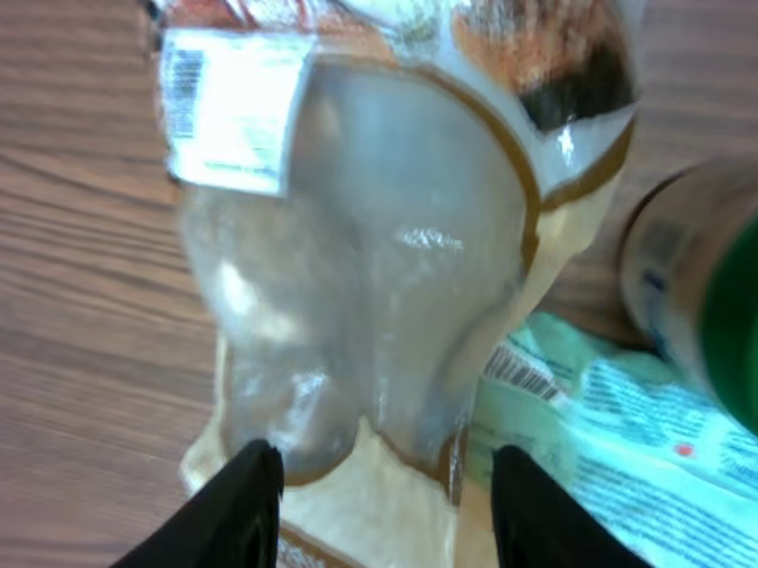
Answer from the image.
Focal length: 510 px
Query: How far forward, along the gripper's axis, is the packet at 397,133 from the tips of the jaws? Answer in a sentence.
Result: The axial distance from the jaws to the packet at 397,133 is 5.0 cm.
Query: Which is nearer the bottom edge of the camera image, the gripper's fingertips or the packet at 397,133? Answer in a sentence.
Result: The gripper's fingertips are nearer the bottom of the camera image than the packet at 397,133.
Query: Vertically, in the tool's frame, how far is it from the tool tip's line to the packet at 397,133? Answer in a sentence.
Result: In the gripper frame, the vertical correction needed to align with the packet at 397,133 is 5.3 cm up.
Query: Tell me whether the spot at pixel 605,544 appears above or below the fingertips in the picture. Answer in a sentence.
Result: In the picture, the spot at pixel 605,544 is below the fingertips.
